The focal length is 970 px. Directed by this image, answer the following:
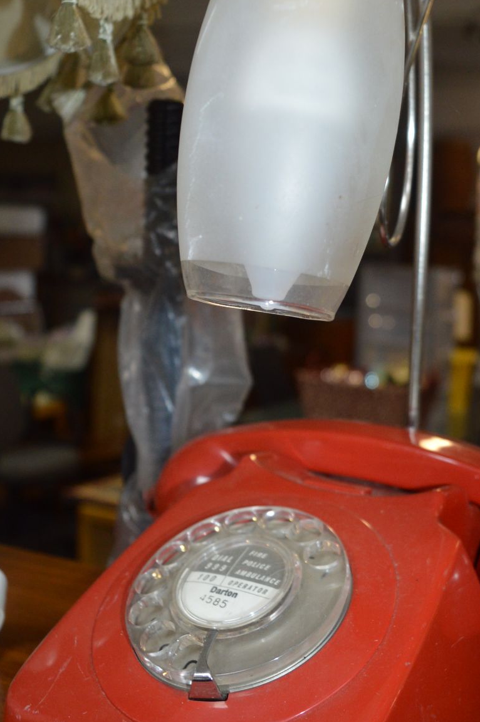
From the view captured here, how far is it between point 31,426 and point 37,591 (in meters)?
3.22

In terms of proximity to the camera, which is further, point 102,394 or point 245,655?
point 102,394

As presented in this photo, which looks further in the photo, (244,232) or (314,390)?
(314,390)

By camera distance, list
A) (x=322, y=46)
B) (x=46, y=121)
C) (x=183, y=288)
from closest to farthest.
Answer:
(x=322, y=46) → (x=183, y=288) → (x=46, y=121)

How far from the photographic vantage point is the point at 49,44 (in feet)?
2.06

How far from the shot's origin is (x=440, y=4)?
10.2 ft

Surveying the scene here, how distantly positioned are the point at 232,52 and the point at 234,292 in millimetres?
110

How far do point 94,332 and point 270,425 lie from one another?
368 cm

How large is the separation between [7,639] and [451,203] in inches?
204

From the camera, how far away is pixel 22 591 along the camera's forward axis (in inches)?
34.7

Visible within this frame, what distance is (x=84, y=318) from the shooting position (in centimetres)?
399

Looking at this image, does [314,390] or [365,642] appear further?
[314,390]

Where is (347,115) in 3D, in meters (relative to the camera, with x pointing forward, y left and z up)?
(0.42, -0.05, 0.11)

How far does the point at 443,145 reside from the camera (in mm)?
5703

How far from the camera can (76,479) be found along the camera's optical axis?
4.03m

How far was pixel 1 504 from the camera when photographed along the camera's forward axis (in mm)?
3740

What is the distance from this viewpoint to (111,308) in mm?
4831

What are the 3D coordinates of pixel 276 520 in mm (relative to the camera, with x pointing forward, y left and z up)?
(682, -26, -110)

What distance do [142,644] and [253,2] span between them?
376 millimetres

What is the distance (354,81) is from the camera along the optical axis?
43 cm

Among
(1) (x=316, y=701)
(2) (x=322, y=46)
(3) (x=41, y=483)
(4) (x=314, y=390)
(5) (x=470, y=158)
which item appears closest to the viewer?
(2) (x=322, y=46)

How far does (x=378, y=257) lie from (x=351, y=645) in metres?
5.29

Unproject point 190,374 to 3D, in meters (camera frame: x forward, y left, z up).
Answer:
(0.95, 0.05, -0.01)
